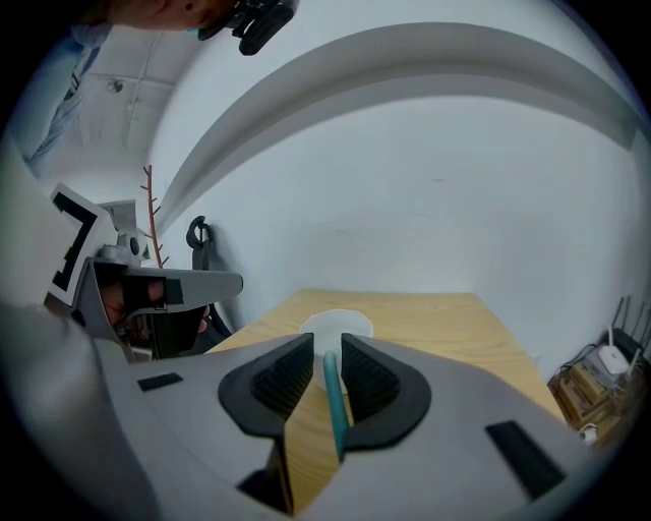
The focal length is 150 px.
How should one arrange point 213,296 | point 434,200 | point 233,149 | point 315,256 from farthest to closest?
point 233,149
point 315,256
point 434,200
point 213,296

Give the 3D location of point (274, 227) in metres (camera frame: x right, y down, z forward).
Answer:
(-0.216, -0.128, 0.600)

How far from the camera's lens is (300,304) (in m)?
0.475

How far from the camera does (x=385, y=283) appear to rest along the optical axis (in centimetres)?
46.5

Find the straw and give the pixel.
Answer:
(332, 402)

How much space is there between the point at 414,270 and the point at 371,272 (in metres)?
0.130

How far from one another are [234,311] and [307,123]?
1122 millimetres

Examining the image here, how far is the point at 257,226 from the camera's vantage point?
639 mm

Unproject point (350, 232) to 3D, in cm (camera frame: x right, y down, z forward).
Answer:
(7.3, -8.3, 47.5)

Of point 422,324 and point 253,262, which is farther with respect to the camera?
point 253,262

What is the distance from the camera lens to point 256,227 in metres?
0.643

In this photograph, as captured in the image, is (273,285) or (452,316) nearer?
(452,316)

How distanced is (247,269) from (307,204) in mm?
478

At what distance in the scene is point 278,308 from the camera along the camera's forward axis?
0.460m

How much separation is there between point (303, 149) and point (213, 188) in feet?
2.128

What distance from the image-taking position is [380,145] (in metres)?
0.376

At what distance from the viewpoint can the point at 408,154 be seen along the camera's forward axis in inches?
13.89

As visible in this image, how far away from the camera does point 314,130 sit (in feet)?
1.444
